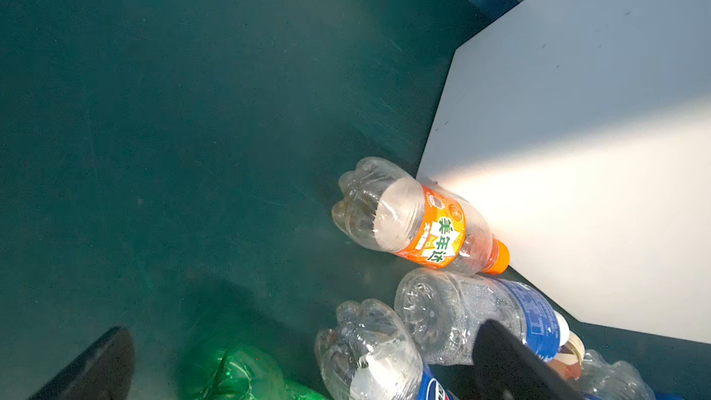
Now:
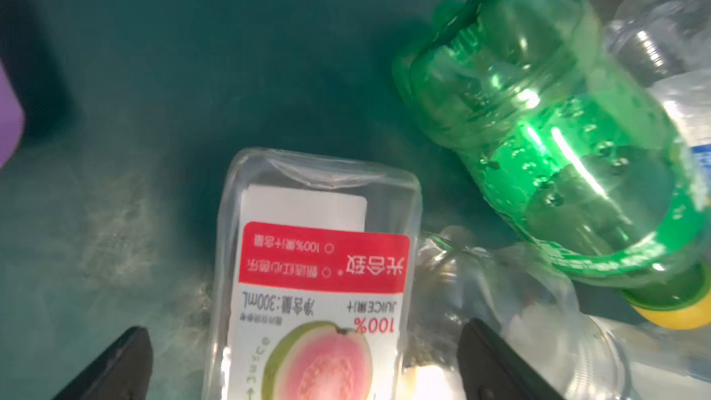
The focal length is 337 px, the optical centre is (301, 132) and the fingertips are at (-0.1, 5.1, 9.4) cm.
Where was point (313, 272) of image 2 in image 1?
out of view
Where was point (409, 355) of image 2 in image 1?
out of view
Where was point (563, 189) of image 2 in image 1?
out of view
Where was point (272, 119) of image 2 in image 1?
out of view
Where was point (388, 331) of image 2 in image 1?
out of view
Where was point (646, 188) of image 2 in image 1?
out of view
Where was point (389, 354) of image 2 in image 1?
out of view
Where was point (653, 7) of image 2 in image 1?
[344, 325]
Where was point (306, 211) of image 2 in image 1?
out of view
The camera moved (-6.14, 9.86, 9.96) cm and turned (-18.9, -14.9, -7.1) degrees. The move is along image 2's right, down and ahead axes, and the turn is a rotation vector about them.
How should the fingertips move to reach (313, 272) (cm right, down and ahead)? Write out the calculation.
Match in image 1: out of view, so can't triangulate
Depth by eye ≈ 10.1 cm
Right of the camera ≈ 0.4 cm
Down from the camera ≈ 3.9 cm
Offset = (right, down, depth) − fingertips = (0.4, 3.9, 10.1) − (-0.1, 5.1, 9.4) = (0.5, -1.2, 0.7) cm
Between the fingers? maybe
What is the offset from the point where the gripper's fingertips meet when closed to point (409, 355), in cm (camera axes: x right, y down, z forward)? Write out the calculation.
Match in image 1: out of view, so can't triangulate
Depth by eye ≈ 12.6 cm
Right of the camera ≈ 4.0 cm
Down from the camera ≈ 7.7 cm
Offset = (right, down, depth) − fingertips = (4.0, 7.7, 12.6) − (-0.1, 5.1, 9.4) = (4.1, 2.6, 3.2) cm
Between the fingers? no
